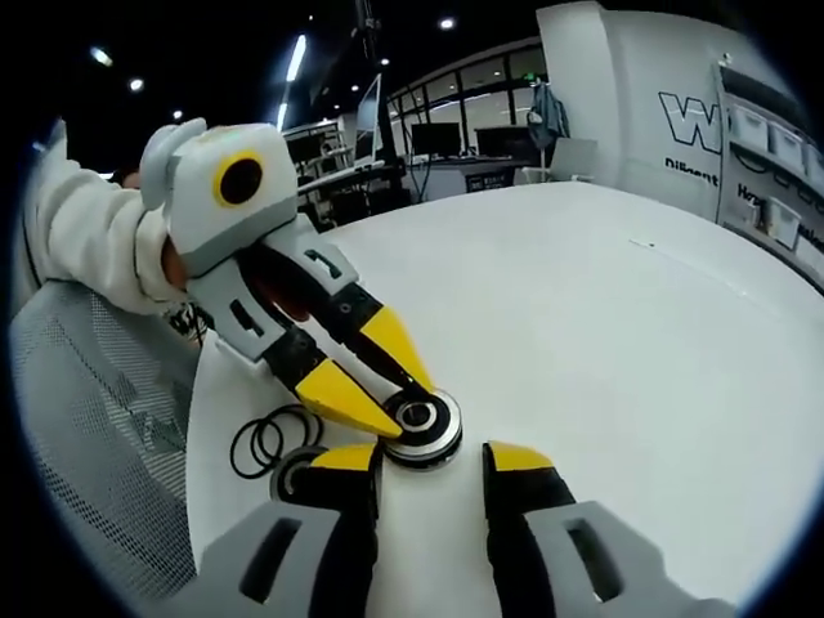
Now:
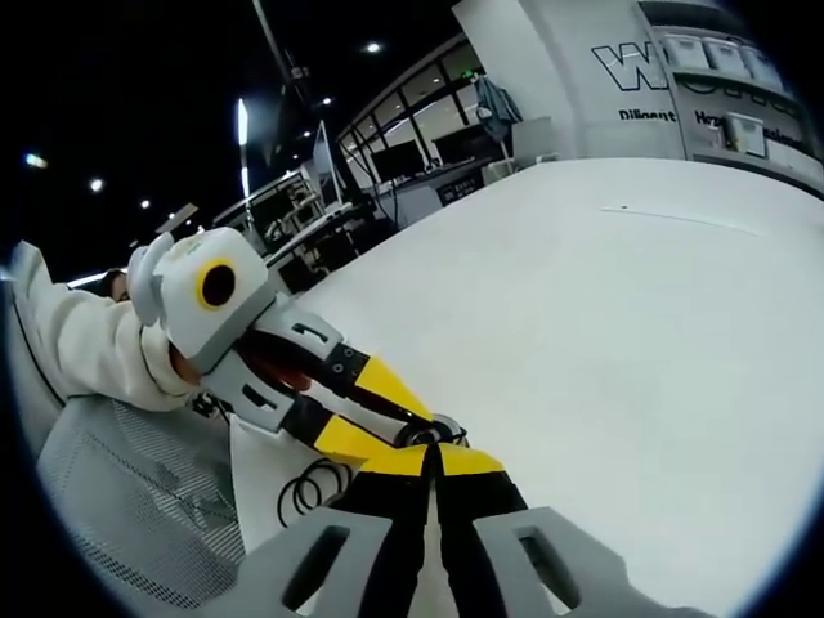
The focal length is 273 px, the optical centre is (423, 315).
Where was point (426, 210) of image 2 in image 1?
[452, 192]
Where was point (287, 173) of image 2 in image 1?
[324, 120]
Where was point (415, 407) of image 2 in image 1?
[418, 374]
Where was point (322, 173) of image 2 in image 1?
[361, 127]
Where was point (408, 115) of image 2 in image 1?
[459, 98]
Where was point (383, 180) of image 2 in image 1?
[415, 153]
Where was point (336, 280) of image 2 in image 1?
[348, 231]
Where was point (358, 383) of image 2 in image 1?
[364, 330]
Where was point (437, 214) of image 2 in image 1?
[466, 196]
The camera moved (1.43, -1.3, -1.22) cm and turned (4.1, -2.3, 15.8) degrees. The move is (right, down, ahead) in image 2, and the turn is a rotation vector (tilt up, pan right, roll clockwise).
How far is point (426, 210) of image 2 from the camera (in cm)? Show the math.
In image 1: (452, 192)
Lens distortion: too large to triangulate
Depth by eye ≈ 214.9 cm
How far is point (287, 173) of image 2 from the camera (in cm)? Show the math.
In image 1: (324, 120)
Lens distortion: too large to triangulate
Depth by eye ≈ 394.0 cm
